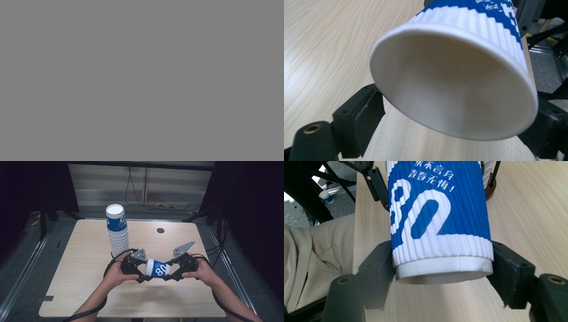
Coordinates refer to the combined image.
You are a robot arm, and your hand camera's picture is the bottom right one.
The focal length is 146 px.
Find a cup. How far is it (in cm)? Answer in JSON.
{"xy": [438, 211], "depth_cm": 6.5}
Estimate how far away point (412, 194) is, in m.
0.069
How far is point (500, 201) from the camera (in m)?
0.266
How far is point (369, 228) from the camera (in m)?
0.280
